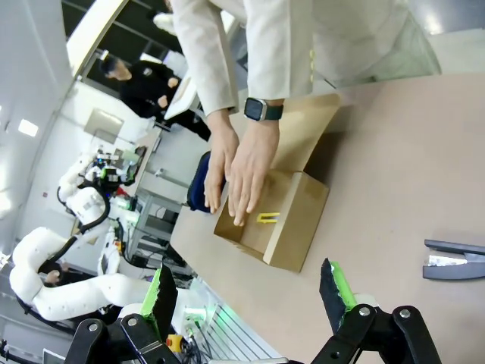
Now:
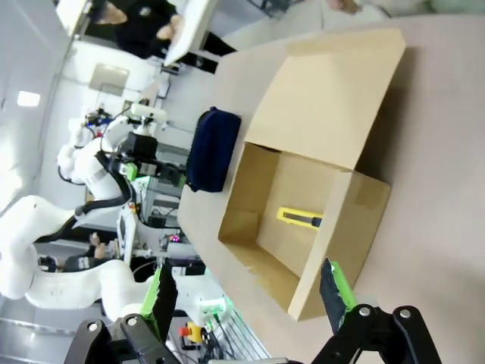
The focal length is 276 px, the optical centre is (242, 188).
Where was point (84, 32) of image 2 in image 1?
[86, 75]
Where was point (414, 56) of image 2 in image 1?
[348, 112]
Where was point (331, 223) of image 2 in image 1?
[289, 200]
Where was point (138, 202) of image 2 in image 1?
[124, 240]
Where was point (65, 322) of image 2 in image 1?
[35, 349]
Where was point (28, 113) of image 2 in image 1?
[26, 141]
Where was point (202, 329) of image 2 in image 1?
[182, 339]
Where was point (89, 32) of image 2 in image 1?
[91, 75]
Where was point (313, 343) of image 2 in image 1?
[280, 302]
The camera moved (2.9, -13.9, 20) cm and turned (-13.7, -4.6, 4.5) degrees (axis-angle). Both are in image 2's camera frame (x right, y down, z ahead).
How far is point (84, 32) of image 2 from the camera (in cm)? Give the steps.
Same point in image 1: (86, 75)
Lens distortion: too large to triangulate
Depth by eye ≈ 439.6 cm
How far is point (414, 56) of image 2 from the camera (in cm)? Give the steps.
Same point in image 1: (348, 112)
Lens distortion: too large to triangulate
Depth by eye ≈ 28.9 cm
